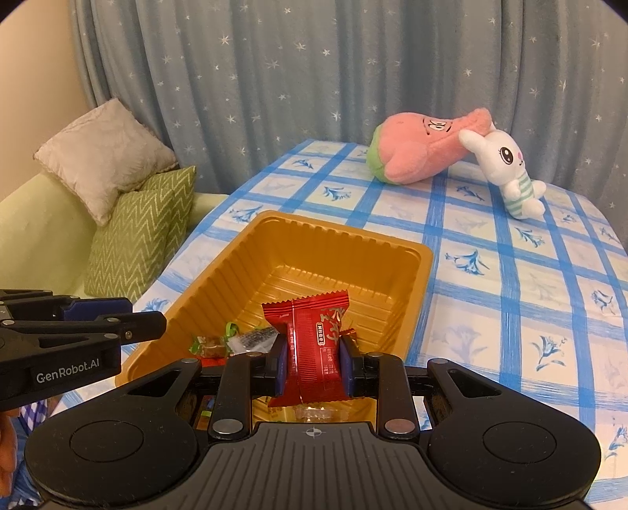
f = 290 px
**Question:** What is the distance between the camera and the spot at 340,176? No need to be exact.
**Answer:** 0.56m.

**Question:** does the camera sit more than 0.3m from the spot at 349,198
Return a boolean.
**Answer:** True

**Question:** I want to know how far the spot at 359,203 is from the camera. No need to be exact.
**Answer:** 0.47m.

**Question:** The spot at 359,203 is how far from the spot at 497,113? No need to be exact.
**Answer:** 0.43m.

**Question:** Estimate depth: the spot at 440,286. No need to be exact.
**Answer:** 0.33m.

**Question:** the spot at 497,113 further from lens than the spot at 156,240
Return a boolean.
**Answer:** False

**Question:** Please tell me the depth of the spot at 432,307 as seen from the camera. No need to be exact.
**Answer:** 0.31m.

